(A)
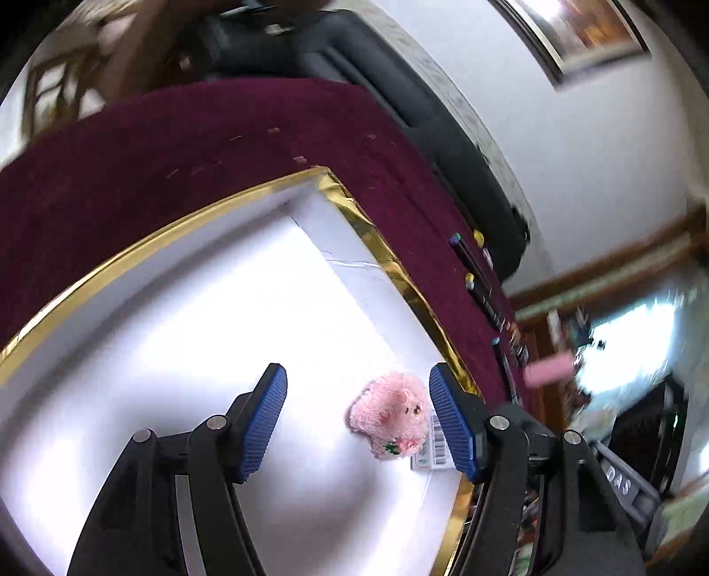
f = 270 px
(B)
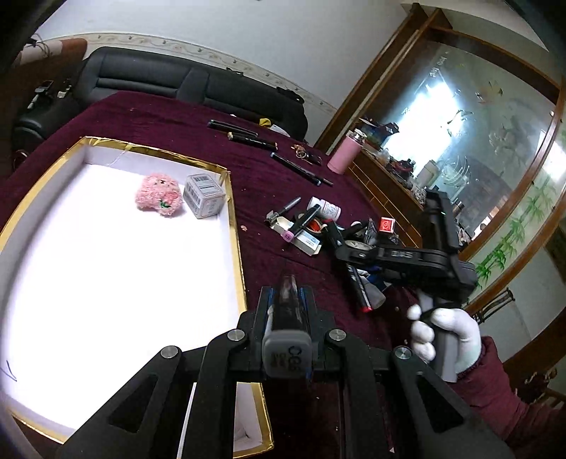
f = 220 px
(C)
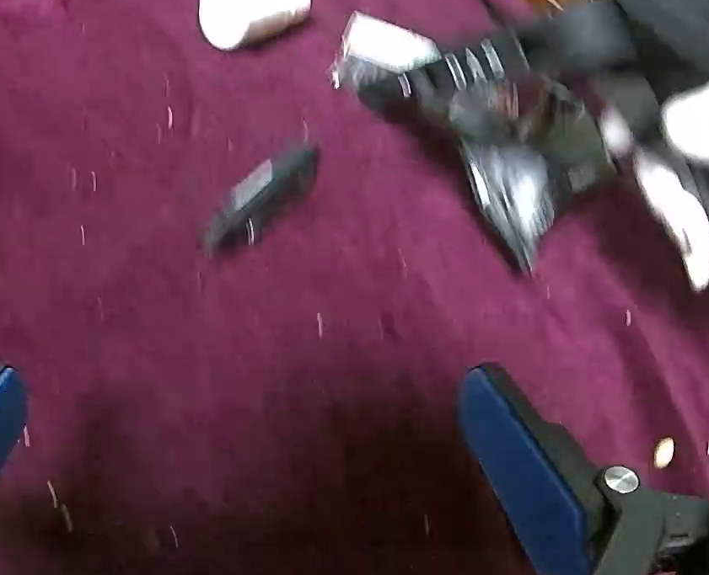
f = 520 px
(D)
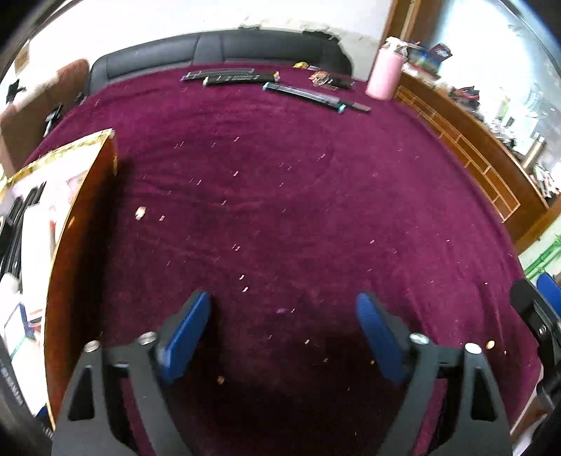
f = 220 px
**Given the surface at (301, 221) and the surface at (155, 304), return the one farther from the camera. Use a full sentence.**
Depth comparison of the surface at (301, 221) and the surface at (155, 304): the farther is the surface at (301, 221).

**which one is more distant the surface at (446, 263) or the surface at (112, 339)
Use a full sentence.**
Between the surface at (446, 263) and the surface at (112, 339), the greater distance from the camera belongs to the surface at (446, 263).

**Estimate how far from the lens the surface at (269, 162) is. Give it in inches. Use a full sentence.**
The surface at (269, 162) has a depth from the camera of 7.8 in.

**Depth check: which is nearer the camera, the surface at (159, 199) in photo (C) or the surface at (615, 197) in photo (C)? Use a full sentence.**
Between the surface at (159, 199) in photo (C) and the surface at (615, 197) in photo (C), the one closer to the camera is the surface at (159, 199) in photo (C).

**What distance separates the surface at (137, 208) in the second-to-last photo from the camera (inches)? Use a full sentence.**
From the look of it, the surface at (137, 208) in the second-to-last photo is 7.0 in from the camera.

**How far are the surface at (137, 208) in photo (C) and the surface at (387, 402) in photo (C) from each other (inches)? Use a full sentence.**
Taking depth into account, the surface at (137, 208) in photo (C) and the surface at (387, 402) in photo (C) are 4.5 in apart.

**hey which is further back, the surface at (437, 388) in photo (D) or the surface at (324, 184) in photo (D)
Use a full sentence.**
Of the pair the surface at (437, 388) in photo (D) and the surface at (324, 184) in photo (D), the one farther out is the surface at (324, 184) in photo (D).

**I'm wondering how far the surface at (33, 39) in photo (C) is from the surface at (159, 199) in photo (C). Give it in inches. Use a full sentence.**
The direct distance between the surface at (159, 199) in photo (C) and the surface at (33, 39) in photo (C) works out to 5.0 in.

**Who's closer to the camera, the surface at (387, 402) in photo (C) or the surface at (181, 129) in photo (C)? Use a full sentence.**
Out of the surface at (387, 402) in photo (C) and the surface at (181, 129) in photo (C), closest to the camera is the surface at (387, 402) in photo (C).

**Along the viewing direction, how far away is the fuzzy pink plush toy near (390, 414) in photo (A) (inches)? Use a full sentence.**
The range from the camera to the fuzzy pink plush toy near (390, 414) in photo (A) is 5.7 in.

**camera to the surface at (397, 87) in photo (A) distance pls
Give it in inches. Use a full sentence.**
Looking through the camera, the surface at (397, 87) in photo (A) is about 37.9 in away.

